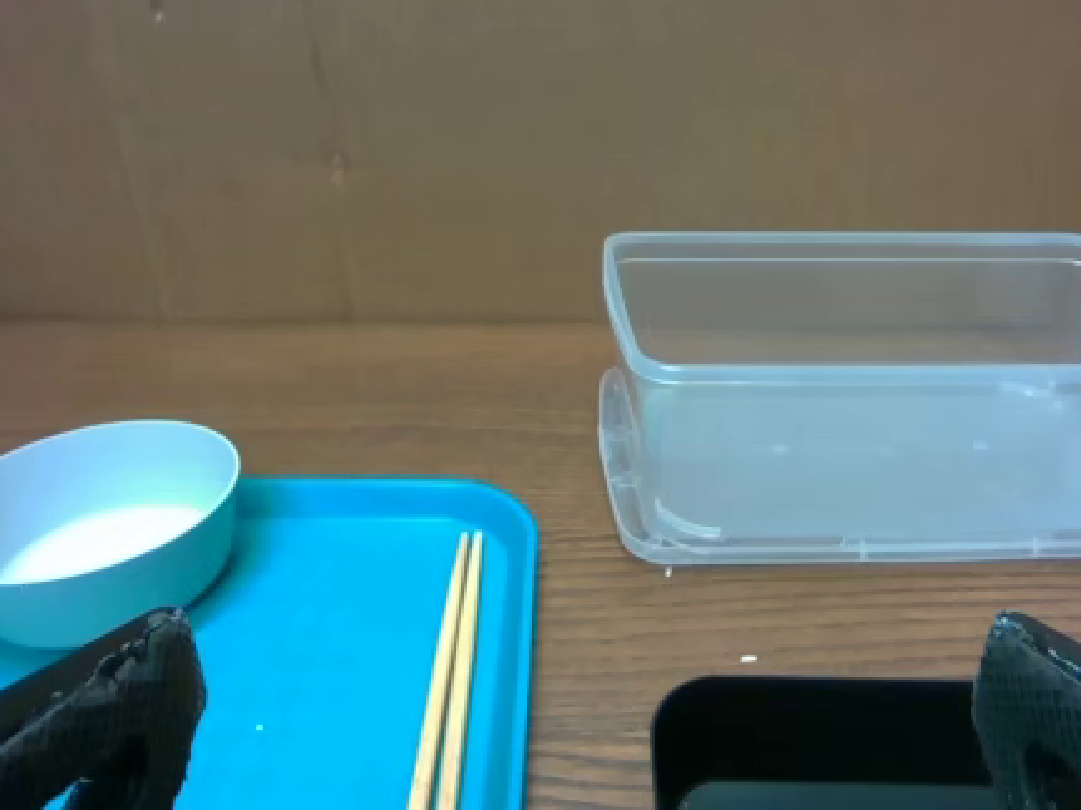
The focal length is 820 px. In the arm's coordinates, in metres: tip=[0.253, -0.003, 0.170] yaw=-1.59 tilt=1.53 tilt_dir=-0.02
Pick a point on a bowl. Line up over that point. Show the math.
Bowl: pixel (76, 530)
Where the gripper would land: below the picture
Gap right in the picture ≈ -0.243 m
Gap up in the picture ≈ 0.239 m
Picture right, in the arm's axes = (cos(yaw), sin(yaw)) = (cos(-1.59), sin(-1.59)) = (-0.019, -1.000)
Picture up, in the arm's axes = (-sin(yaw), cos(yaw)) = (1.000, -0.019)
Move = gap right × picture right + gap up × picture up = -0.243 × (-0.019, -1.000) + 0.239 × (1.000, -0.019) = (0.244, 0.238) m
Goal = tip + move = (0.253, -0.003) + (0.244, 0.238) = (0.497, 0.235) m
Distance to move = √(0.244² + 0.238²) = 0.341 m
Lined up already (within 0.02 m)? 0.341 ≥ 0.02, so no
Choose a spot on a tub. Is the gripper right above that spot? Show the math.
Tub: pixel (921, 410)
Where the gripper would land: below the picture
Gap right in the picture ≈ 0.149 m
Gap up in the picture ≈ 0.242 m
Picture right, in the arm's axes = (cos(yaw), sin(yaw)) = (cos(-1.59), sin(-1.59)) = (-0.019, -1.000)
Picture up, in the arm's axes = (-sin(yaw), cos(yaw)) = (1.000, -0.019)
Move = gap right × picture right + gap up × picture up = 0.149 × (-0.019, -1.000) + 0.242 × (1.000, -0.019) = (0.239, -0.154) m
Goal = tip + move = (0.253, -0.003) + (0.239, -0.154) = (0.492, -0.157) m
Distance to move = √(0.239² + (-0.154)²) = 0.284 m
Lined up (within 0.02 m)? 0.284 ≥ 0.02, so no
